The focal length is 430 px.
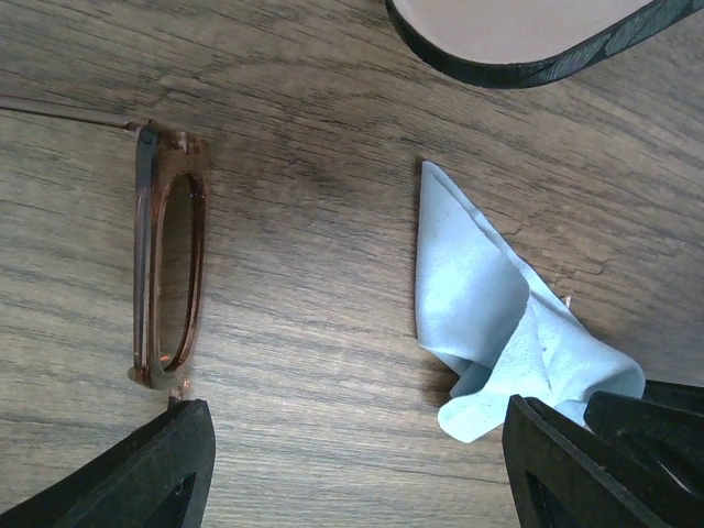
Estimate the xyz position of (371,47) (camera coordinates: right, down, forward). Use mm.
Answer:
(4, -66, 129)

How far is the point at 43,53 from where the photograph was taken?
0.11 meters

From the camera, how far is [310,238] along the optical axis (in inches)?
5.48

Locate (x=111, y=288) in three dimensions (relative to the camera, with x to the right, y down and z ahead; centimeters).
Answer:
(-7.3, 0.6, 12.7)

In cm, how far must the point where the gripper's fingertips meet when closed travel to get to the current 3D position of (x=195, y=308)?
6.2

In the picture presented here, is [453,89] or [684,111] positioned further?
[684,111]

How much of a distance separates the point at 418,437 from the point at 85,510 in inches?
5.39

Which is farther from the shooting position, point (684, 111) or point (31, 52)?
point (684, 111)

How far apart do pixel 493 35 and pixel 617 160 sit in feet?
0.31

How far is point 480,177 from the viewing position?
149mm

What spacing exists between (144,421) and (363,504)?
91 mm

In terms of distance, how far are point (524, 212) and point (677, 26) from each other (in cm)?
8.6

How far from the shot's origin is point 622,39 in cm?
9.7

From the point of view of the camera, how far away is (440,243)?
14.2cm

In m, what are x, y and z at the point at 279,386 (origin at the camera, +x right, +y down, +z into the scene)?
(-0.027, 0.041, 0.150)

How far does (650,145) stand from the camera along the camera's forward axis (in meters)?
0.16

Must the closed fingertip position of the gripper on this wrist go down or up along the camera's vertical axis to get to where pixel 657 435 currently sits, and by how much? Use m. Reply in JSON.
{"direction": "down", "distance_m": 0.025}

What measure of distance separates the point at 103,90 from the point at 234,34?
38mm

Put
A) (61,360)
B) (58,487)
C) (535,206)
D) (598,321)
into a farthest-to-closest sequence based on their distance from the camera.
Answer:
(598,321), (535,206), (61,360), (58,487)

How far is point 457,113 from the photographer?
14.1 cm

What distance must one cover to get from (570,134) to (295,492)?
167mm

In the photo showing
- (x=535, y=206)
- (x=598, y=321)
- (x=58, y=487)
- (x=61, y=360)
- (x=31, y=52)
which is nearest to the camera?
(x=58, y=487)

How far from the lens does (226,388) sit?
0.14 meters

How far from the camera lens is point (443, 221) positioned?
139 millimetres

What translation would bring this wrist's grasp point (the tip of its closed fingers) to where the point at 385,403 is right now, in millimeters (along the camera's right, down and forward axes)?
(10, 17, 68)

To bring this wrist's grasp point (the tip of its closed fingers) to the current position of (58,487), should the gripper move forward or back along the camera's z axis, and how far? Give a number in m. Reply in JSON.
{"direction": "back", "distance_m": 0.037}

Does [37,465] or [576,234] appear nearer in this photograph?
[37,465]
